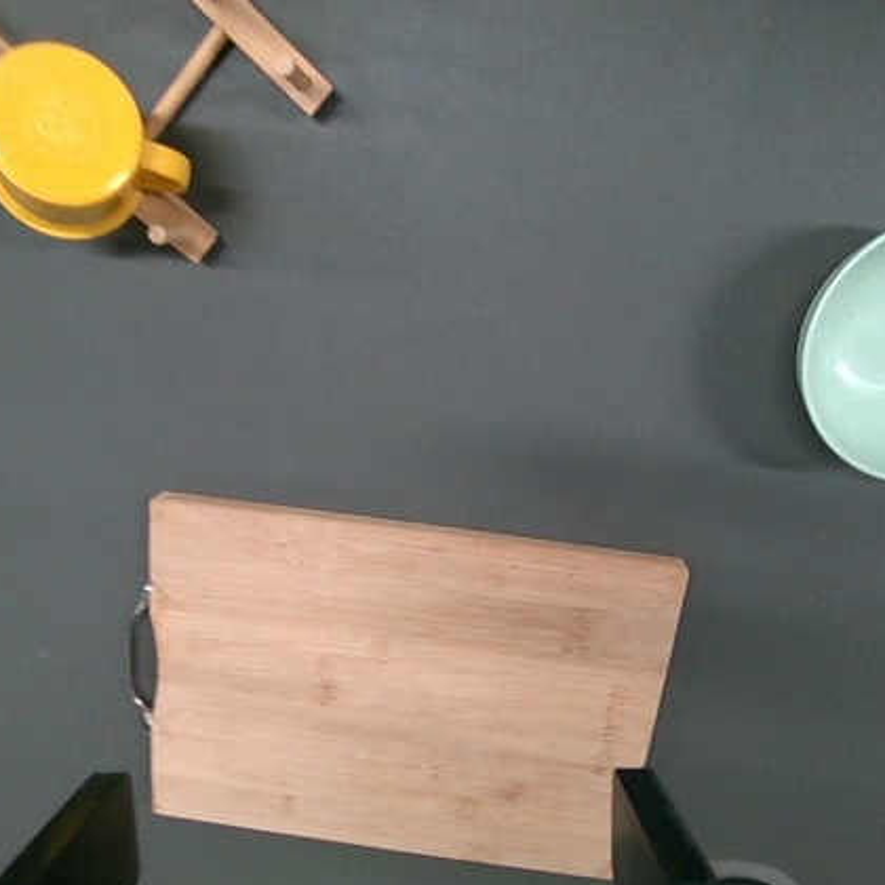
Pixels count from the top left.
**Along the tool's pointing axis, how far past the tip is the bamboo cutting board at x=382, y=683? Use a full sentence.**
Depth-wise, along the approach, the bamboo cutting board lies in front of the fingers by 0.362 m.

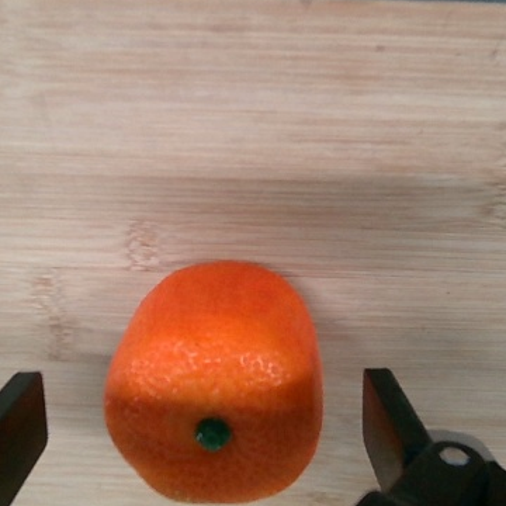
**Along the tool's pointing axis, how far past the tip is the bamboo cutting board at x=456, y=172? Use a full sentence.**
Depth-wise, along the approach, the bamboo cutting board lies in front of the fingers by 0.020 m.

